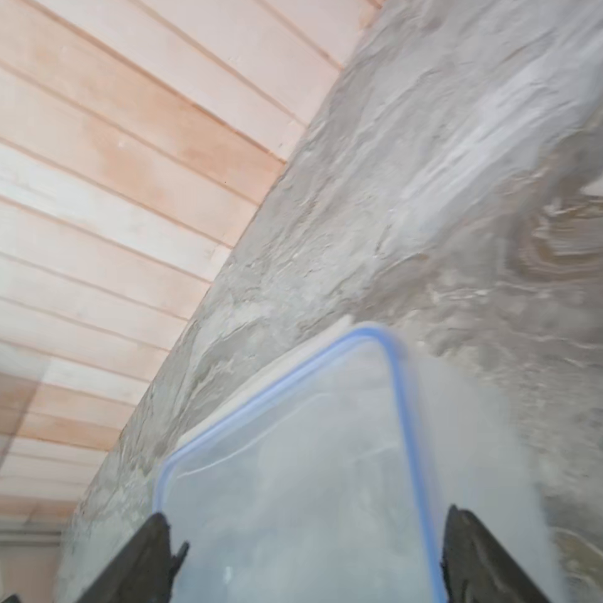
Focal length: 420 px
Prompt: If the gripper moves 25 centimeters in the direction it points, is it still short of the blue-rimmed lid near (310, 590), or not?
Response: nope

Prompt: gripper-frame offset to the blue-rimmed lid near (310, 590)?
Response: left: 0.3 centimeters, down: 20.3 centimeters and forward: 10.8 centimeters

